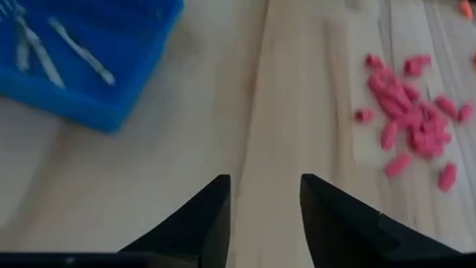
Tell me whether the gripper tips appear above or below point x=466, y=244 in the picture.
The gripper tips appear above point x=466, y=244 in the picture.
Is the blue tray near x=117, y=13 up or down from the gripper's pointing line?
Shift up.
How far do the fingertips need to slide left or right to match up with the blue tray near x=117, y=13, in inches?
Maybe 4.4 inches left.
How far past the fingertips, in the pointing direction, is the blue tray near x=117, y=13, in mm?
Estimated 185 millimeters.
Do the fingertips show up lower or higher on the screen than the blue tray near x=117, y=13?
In the camera image, the fingertips appear lower than the blue tray near x=117, y=13.
